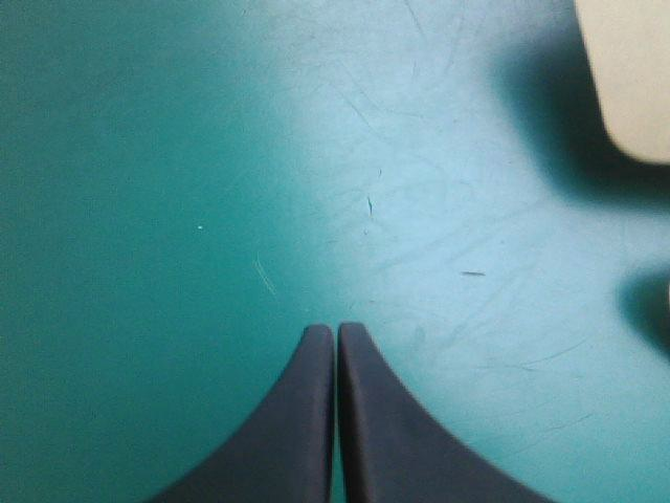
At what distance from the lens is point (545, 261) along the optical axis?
0.203 metres

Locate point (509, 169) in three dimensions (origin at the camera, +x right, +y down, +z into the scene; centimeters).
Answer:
(7.3, -2.3, 21.3)

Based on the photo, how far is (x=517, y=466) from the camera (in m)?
0.186

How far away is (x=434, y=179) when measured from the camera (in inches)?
8.46

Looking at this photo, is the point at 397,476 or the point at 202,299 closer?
the point at 397,476

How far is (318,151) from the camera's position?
223mm

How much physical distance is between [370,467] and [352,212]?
15.4 centimetres

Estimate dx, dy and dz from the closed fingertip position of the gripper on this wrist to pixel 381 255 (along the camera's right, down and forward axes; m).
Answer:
(0.019, -0.020, 0.089)

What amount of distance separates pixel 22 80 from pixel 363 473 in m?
0.254

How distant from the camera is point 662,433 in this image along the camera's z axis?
184 mm

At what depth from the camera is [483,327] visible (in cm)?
19.8

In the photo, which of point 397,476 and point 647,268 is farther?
point 647,268

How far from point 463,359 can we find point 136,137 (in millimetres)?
167

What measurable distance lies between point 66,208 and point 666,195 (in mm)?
247

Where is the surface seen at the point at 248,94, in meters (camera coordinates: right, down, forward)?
(-0.037, -0.059, 0.233)

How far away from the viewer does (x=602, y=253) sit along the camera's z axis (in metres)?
0.202

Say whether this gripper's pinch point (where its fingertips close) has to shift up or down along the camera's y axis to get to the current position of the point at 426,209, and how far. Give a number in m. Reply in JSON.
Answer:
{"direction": "up", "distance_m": 0.038}

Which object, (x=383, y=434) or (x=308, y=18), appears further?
(x=308, y=18)

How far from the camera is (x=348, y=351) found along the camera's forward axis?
0.100 meters

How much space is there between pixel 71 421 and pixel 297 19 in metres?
0.195

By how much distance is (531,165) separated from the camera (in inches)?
8.39

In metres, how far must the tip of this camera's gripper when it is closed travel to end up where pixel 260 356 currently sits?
0.090

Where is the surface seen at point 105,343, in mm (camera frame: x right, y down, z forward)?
(-91, 47, 210)

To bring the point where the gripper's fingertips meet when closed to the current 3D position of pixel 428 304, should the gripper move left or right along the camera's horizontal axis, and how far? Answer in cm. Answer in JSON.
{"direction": "right", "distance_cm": 3.7}

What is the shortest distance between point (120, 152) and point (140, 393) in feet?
0.339
